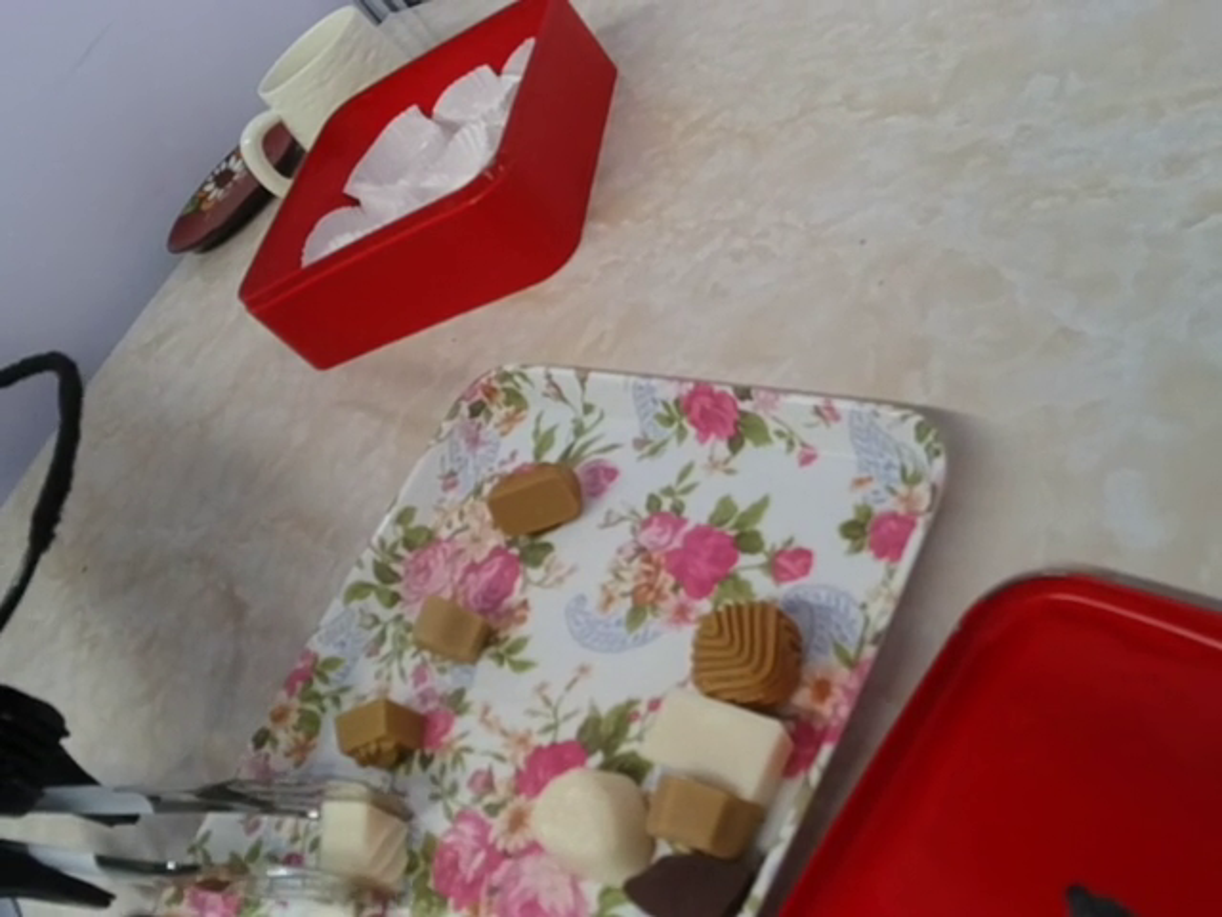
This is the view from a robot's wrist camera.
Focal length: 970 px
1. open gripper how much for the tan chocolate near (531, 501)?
Around 2.2 cm
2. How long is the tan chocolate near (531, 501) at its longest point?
Around 3.3 cm
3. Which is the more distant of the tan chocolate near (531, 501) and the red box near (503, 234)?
The red box
